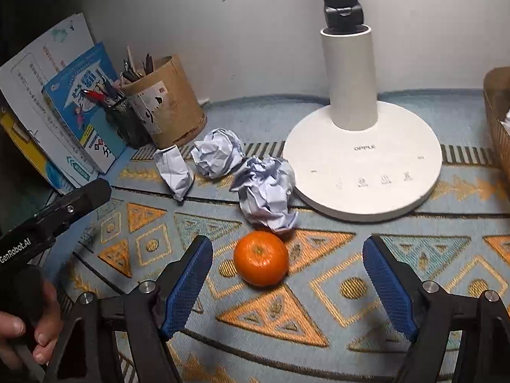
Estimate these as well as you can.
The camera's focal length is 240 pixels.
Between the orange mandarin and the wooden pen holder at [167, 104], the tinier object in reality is the orange mandarin.
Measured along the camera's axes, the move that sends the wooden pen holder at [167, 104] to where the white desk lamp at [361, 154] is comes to 22.8 cm to the right, 7.6 cm down and 7.0 cm back.
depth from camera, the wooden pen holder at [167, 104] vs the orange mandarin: farther
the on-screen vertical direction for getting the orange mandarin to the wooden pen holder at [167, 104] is up
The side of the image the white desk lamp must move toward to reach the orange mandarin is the left.
